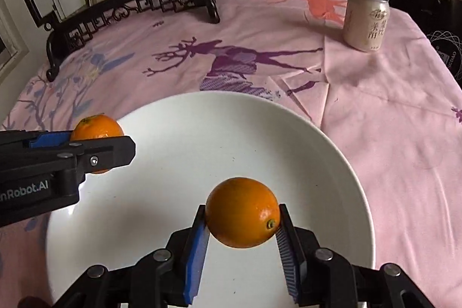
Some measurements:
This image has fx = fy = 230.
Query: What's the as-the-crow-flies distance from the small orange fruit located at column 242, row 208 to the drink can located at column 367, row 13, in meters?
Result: 0.306 meters
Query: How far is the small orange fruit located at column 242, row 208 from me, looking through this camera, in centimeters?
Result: 9.6 centimeters
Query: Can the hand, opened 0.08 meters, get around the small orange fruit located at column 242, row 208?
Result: Yes
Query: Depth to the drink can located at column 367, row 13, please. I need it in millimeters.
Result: 239 millimeters
